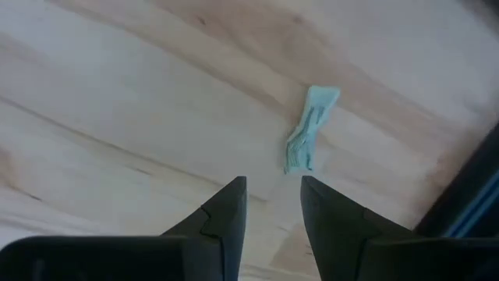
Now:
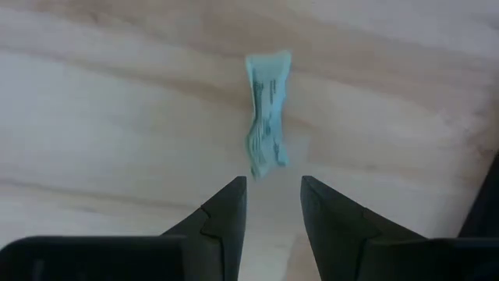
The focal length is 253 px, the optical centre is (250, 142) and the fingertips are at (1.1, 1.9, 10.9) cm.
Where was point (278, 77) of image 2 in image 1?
[326, 106]
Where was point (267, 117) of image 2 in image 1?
[310, 133]
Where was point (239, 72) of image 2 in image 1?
[297, 93]
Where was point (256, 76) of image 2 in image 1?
[312, 101]
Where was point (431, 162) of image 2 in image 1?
[401, 188]
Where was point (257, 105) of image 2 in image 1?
[306, 123]
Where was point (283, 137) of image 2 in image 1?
[314, 150]
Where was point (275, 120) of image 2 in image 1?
[313, 136]
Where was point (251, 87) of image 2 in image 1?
[306, 109]
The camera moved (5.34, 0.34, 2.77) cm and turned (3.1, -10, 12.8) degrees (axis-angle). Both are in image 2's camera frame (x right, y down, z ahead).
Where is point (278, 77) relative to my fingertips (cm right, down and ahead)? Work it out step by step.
Same point in image 1: (326, 106)
Lens distortion: small
Corrected for the turn = (326, 106) rotated by (-3.1, 10, -12.8) degrees = (367, 96)
Parallax in x = 367 − 278 = 89 px
Pixels from centre = 367 − 250 = 117 px
Depth = (focal length × move right − pixels from centre × move ahead) / parallax = (253 × 5.34 − 117 × 2.77) / 89 = (1351.02 − 324.09) / 89 = 1026.93 / 89 = 11.5 cm
Right of the camera = (x − centre x) × depth / focal length = (278 − 250) × 11.5 / 253 = 1.3 cm
Down from the camera = (y − centre y) × depth / focal length = (77 − 142) × 11.5 / 253 = -3.0 cm
Offset = (right, down, depth) − fingertips = (1.3, -3.0, 11.5) − (1.1, 1.9, 10.9) = (0.2, -4.9, 0.6) cm
Between the fingers? no
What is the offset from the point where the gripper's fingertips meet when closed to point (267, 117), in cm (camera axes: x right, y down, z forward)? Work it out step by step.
Same point in image 1: (310, 133)
Lens distortion: small
Corrected for the turn = (310, 133) rotated by (-3.1, 10, -12.8) degrees = (356, 128)
Parallax in x = 356 − 267 = 89 px
Pixels from centre = 356 − 250 = 106 px
Depth = (focal length × move right − pixels from centre × move ahead) / parallax = (253 × 5.34 − 106 × 2.77) / 89 = (1351.02 − 293.62) / 89 = 1057.4 / 89 = 11.9 cm
Right of the camera = (x − centre x) × depth / focal length = (267 − 250) × 11.9 / 253 = 0.8 cm
Down from the camera = (y − centre y) × depth / focal length = (117 − 142) × 11.9 / 253 = -1.2 cm
Offset = (right, down, depth) − fingertips = (0.8, -1.2, 11.9) − (1.1, 1.9, 10.9) = (-0.3, -3.1, 1.0) cm
Between the fingers? no
